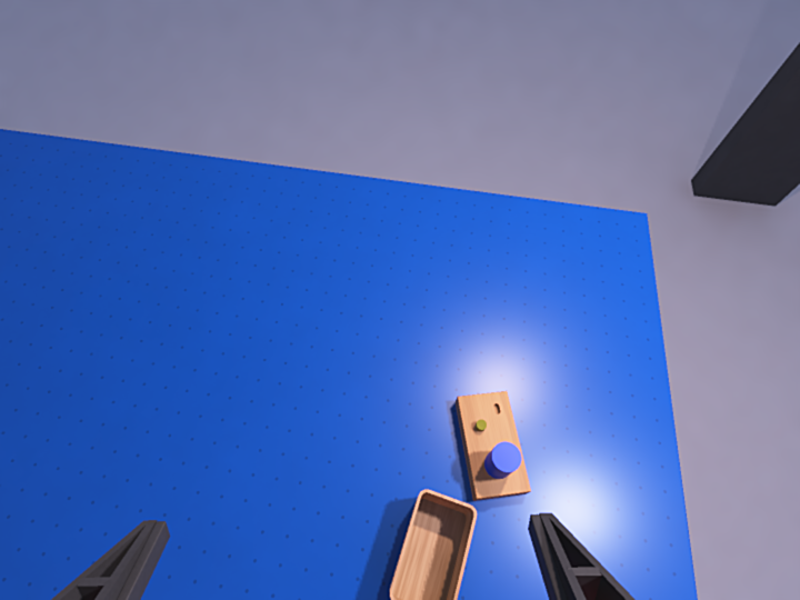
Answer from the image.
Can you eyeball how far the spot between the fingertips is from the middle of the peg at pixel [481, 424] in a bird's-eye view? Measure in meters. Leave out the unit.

0.134

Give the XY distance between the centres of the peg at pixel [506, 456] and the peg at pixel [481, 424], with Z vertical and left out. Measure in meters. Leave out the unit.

0.035

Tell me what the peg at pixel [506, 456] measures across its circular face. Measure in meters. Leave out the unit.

0.024

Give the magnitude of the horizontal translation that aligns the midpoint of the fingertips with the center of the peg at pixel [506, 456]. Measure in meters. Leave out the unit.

0.123

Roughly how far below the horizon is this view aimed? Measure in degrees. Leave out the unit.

61

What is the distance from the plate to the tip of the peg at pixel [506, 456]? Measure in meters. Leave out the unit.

0.035

